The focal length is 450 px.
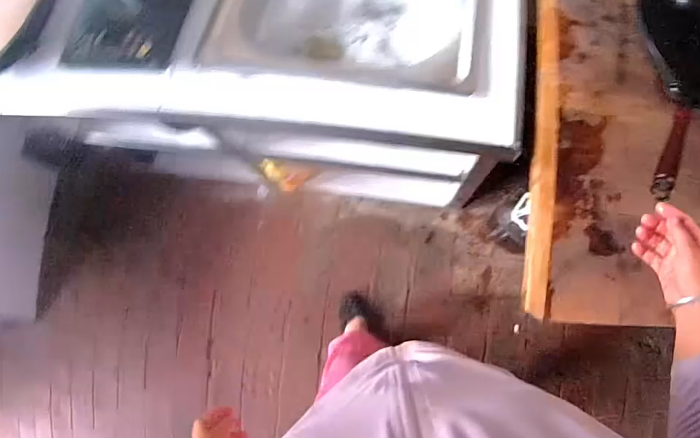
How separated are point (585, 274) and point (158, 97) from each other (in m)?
0.786

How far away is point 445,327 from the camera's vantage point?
127.9 centimetres

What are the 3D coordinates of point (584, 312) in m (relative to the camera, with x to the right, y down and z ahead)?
(0.348, 0.147, 0.600)

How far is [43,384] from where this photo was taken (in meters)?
1.492

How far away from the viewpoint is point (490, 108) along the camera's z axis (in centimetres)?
66.3

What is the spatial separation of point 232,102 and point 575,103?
57.3 centimetres

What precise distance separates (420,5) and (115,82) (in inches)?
24.05

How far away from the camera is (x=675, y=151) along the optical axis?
48.9cm

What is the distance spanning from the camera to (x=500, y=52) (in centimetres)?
67.9

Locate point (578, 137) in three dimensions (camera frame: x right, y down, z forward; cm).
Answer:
(35.5, -12.7, 62.6)

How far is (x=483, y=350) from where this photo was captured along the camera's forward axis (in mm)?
1285

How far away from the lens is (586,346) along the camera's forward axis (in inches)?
47.73

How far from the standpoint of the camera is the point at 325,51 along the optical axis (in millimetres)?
812

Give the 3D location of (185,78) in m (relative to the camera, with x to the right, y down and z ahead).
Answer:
(-0.305, -0.245, 0.745)

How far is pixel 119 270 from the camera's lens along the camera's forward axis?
1.462m

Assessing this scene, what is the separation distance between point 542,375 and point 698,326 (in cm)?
105.4
